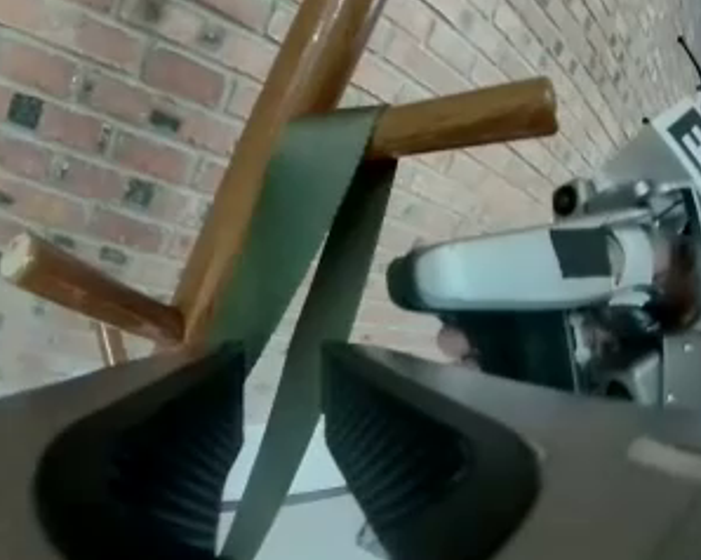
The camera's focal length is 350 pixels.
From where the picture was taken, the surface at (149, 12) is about 29 cm away.
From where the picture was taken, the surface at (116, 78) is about 32 cm away.
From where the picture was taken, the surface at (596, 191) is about 18 cm away.
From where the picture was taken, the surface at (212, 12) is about 32 cm away.
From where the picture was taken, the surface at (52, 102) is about 29 cm away.
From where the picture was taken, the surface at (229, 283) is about 15 cm away.
